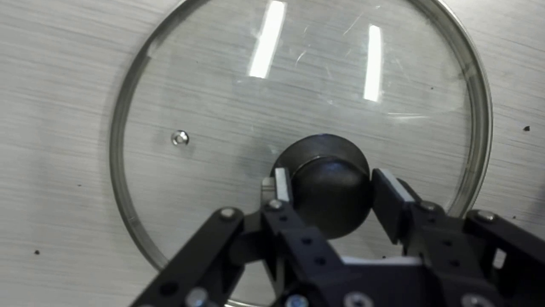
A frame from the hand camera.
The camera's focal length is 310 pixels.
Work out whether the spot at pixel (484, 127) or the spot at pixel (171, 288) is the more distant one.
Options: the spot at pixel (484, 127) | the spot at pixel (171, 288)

the spot at pixel (484, 127)

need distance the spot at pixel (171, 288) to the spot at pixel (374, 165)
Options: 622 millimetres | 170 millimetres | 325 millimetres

170 millimetres

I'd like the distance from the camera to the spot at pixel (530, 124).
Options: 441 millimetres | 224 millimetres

224 millimetres

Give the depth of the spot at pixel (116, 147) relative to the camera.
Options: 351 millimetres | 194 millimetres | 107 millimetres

194 millimetres

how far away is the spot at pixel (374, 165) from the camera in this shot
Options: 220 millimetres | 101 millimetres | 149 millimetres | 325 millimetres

220 millimetres

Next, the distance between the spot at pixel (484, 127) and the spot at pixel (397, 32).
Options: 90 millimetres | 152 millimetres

90 millimetres

